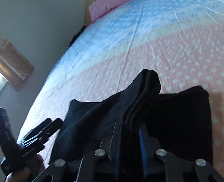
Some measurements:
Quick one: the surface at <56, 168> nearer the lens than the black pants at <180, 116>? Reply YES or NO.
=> YES
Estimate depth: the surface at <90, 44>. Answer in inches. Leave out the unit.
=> 28.7
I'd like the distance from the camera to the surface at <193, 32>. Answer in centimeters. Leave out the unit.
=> 27.3
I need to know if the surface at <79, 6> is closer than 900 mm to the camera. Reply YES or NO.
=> NO
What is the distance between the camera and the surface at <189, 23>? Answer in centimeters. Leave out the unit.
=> 30.9
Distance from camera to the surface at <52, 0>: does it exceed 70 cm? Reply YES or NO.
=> YES
